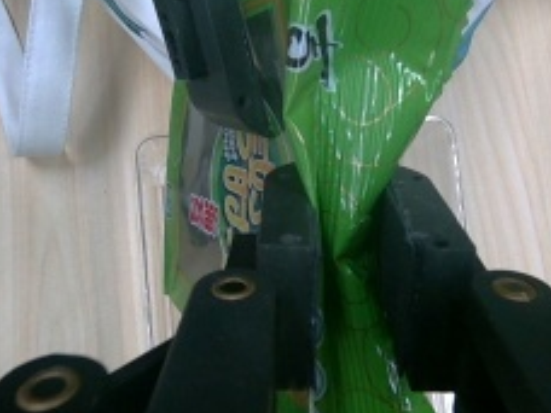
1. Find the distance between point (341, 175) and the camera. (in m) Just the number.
0.09
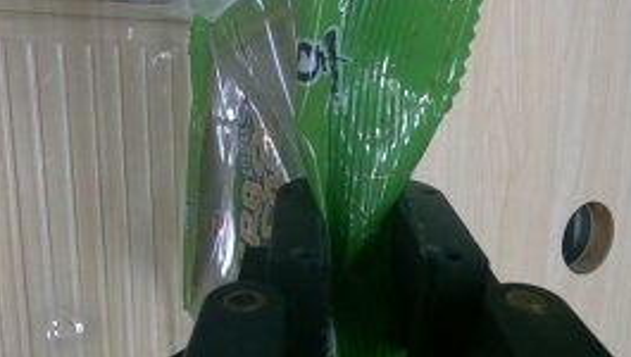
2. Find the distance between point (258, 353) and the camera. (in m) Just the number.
0.06
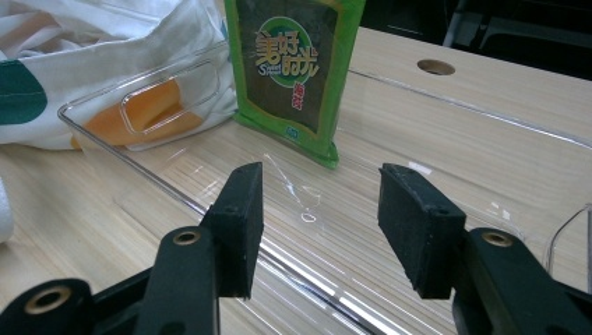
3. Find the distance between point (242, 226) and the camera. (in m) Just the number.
0.07
